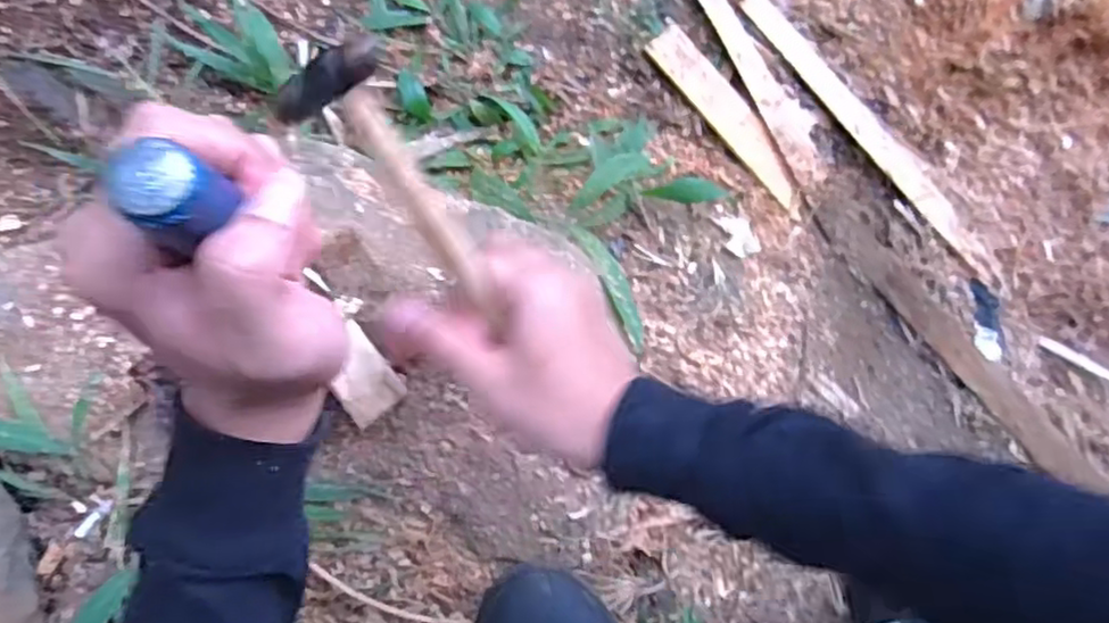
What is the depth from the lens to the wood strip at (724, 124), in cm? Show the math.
Edge pixels: (651, 40), (798, 207)
Real size parallel to the image plane ≈ 22.9 cm
Size in pixels = √((798 - 651)² + (207 - 40)²) = 222 px
Focal length ≈ 770 px
Depth = focal length × real size / size in pixels = 770 × 22.9 / 222 = 79.4 cm
